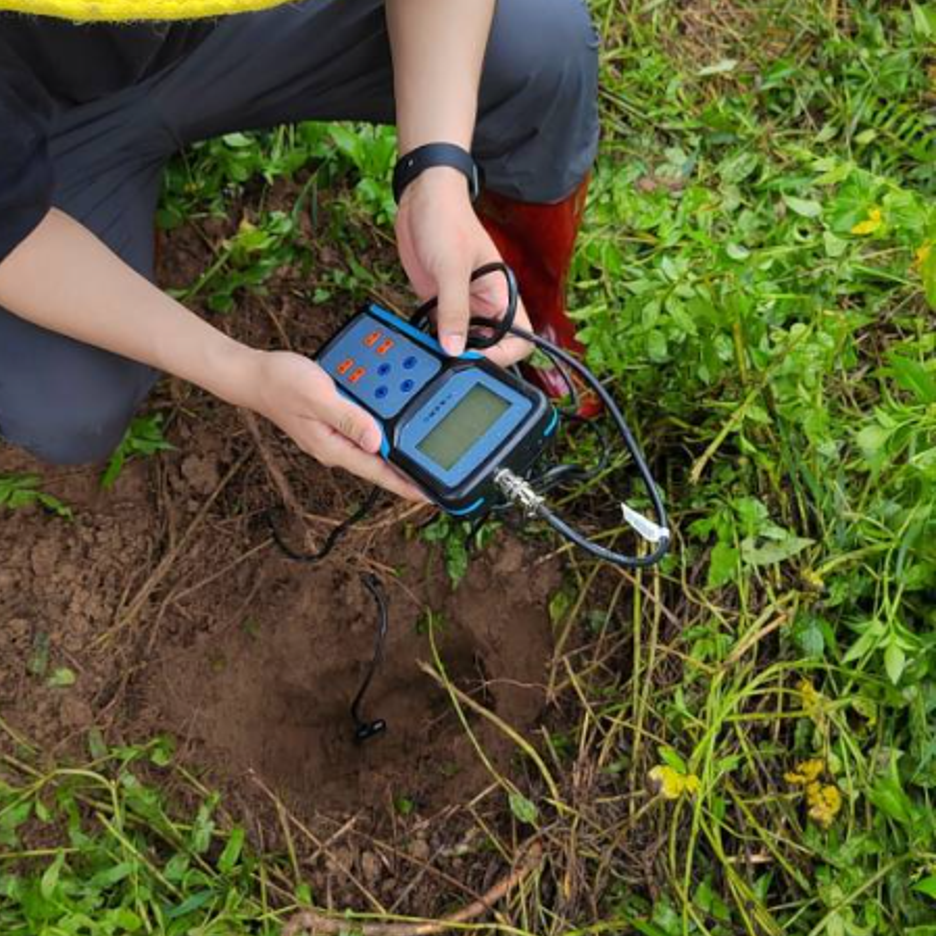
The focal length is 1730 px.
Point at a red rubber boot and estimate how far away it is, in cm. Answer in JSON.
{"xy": [543, 272], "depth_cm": 150.4}
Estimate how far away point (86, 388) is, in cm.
134.5
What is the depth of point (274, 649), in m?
1.437
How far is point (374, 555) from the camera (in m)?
1.457
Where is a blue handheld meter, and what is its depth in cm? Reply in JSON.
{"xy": [438, 409], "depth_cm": 118.6}
